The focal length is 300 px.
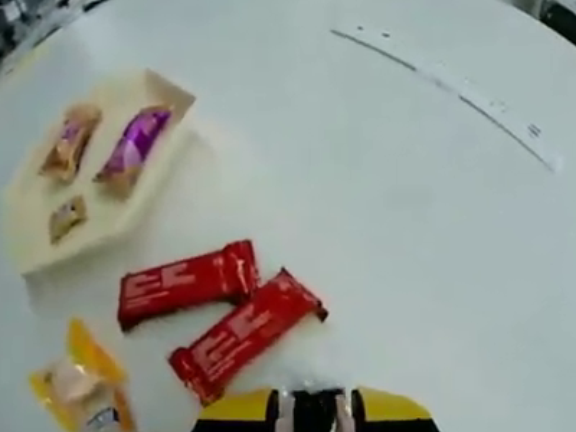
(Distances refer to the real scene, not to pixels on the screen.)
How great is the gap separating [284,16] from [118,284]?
395 millimetres

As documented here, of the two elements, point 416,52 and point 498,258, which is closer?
point 498,258

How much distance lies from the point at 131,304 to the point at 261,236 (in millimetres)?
91

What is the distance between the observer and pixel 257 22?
0.367 meters

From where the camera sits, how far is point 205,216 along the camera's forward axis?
0.201 meters

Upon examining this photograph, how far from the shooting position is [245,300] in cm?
16.0

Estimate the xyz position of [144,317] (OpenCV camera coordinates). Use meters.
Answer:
(-0.087, 0.057, 0.161)

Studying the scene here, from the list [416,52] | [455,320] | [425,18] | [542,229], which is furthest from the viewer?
[425,18]

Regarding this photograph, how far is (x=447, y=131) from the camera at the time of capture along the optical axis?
0.226m

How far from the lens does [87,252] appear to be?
0.197 m

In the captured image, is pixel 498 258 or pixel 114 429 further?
pixel 498 258

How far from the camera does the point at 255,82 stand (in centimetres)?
27.7

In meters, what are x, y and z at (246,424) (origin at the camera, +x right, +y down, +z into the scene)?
(-0.013, 0.059, 0.073)

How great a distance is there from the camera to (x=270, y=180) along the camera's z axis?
21.1 cm

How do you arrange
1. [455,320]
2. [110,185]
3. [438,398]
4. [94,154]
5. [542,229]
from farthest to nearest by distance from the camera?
[94,154] → [110,185] → [542,229] → [455,320] → [438,398]

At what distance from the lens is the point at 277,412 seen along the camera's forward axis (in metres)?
0.084

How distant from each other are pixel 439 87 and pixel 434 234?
6.92 inches

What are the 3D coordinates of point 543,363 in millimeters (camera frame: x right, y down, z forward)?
(160, 87, 124)

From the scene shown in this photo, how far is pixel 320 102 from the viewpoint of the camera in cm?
25.2

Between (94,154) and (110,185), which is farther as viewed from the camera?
(94,154)

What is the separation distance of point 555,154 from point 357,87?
0.680ft

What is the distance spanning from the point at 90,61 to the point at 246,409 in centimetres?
58.1

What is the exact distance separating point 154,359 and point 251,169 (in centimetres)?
14.3
